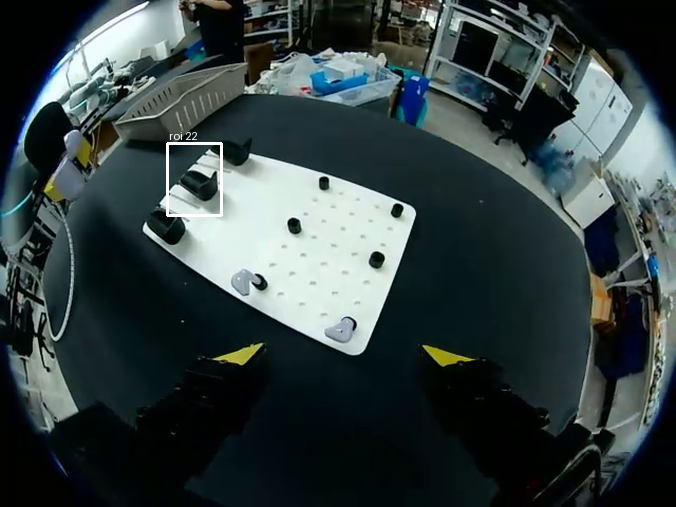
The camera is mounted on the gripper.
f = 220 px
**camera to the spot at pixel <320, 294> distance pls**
approximately 18.2cm

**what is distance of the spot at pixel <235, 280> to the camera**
approximately 14.8cm

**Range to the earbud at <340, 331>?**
approximately 13.7cm

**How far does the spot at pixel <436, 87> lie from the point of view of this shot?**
approximately 199.4cm

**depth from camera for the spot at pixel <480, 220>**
approximately 23.6cm

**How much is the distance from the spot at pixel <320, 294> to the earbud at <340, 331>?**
approximately 5.1cm

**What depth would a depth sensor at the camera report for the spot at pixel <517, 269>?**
approximately 21.2cm

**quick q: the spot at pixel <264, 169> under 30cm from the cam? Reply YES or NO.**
YES

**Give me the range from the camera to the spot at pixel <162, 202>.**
approximately 21.7cm

